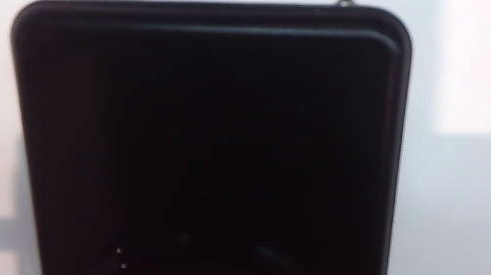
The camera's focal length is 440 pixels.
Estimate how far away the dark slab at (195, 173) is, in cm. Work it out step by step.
Actual size ≈ 6.5 cm
Edge pixels: (29, 173), (397, 173)
Size in the image = 397 − 29 = 368 px
Distance from the camera = focal length × actual size ÷ size in the image = 440 × 6.5 ÷ 368 = 7.8 cm
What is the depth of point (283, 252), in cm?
7.8
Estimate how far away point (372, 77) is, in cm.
7.1
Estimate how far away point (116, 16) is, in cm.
7.2
